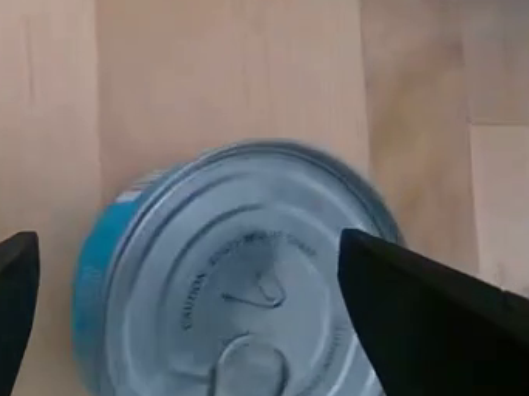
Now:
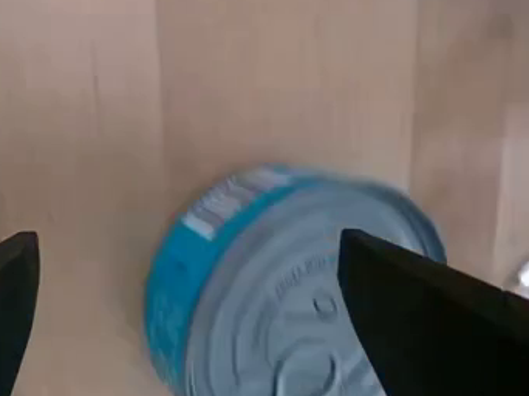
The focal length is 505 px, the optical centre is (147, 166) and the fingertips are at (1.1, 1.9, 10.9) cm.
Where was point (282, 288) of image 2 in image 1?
[216, 263]
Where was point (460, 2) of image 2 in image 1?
[401, 23]
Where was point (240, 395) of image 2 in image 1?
out of view
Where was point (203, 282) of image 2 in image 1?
[121, 250]
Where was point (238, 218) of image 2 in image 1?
[166, 181]
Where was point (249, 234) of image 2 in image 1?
[176, 197]
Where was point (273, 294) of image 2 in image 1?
[206, 269]
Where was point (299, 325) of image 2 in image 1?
[239, 314]
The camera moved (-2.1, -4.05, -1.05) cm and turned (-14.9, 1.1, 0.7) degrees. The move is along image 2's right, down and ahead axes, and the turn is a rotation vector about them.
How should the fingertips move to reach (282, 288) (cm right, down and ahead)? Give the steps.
Same point in image 1: (216, 263)
Lens distortion: small
With the camera's turn undone = (216, 263) rotated by (14.9, -1.1, -0.7) degrees = (205, 130)
Parallax in y = 130 - 288 = -158 px
Pixels from centre = 130 - 166 = -36 px
Depth = (focal length × move down - pixels from centre × move ahead) / parallax = (505 × (-4.05) - (-36) × (-1.05)) / (-158) = (-2045.25 - 37.8) / (-158) = -2083.05 / (-158) = 13.2 cm
Right of the camera = (x - centre x) × depth / focal length = (282 - 147) × 13.2 / 505 = 3.5 cm
Down from the camera = (y - centre y) × depth / focal length = (288 - 166) × 13.2 / 505 = 3.2 cm
From the fingertips = (right, down, depth) - fingertips = (3.5, 3.2, 13.2) - (1.1, 1.9, 10.9) = (2.4, 1.3, 2.3) cm
Between the fingers? no
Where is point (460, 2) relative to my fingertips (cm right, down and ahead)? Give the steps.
Same point in image 1: (401, 23)
Lens distortion: small
With the camera's turn undone = (401, 23) rotated by (14.9, -1.1, -0.7) degrees = (415, -135)
Parallax in y = -135 - 2 = -137 px
Pixels from centre = -135 - 166 = -301 px
Depth = (focal length × move down - pixels from centre × move ahead) / parallax = (505 × (-4.05) - (-301) × (-1.05)) / (-137) = (-2045.25 - 316.05) / (-137) = -2361.3 / (-137) = 17.2 cm
Right of the camera = (x - centre x) × depth / focal length = (460 - 147) × 17.2 / 505 = 10.7 cm
Down from the camera = (y - centre y) × depth / focal length = (2 - 166) × 17.2 / 505 = -5.6 cm
From the fingertips = (right, down, depth) - fingertips = (10.7, -5.6, 17.2) - (1.1, 1.9, 10.9) = (9.6, -7.5, 6.3) cm
Between the fingers? no
